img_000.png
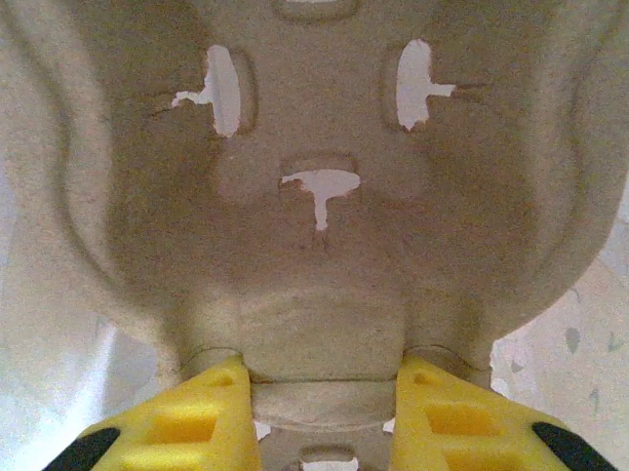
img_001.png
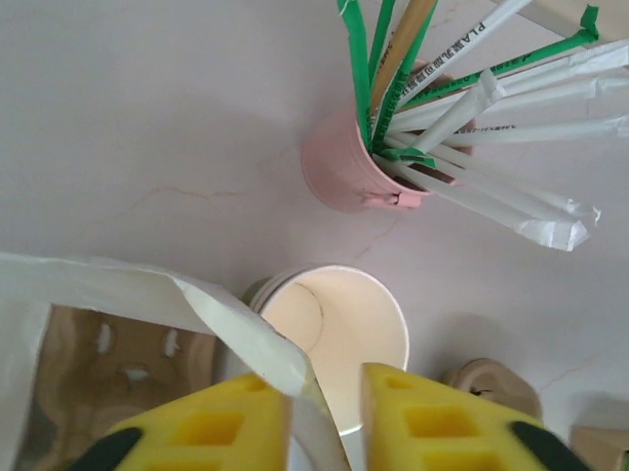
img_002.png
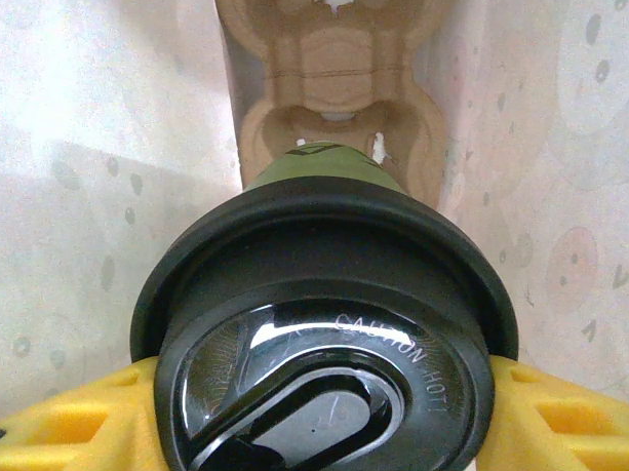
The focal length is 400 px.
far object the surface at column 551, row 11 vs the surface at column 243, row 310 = The surface at column 551, row 11.
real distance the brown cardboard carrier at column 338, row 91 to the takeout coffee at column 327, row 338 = 15.9 centimeters.
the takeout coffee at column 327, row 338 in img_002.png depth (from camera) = 7.1 centimeters.
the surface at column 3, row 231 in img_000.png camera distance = 20.4 centimeters.
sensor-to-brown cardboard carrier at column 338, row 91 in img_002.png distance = 20.2 centimeters.
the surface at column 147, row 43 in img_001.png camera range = 32.2 centimeters.
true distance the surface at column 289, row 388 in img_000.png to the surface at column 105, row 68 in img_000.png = 6.9 centimeters.
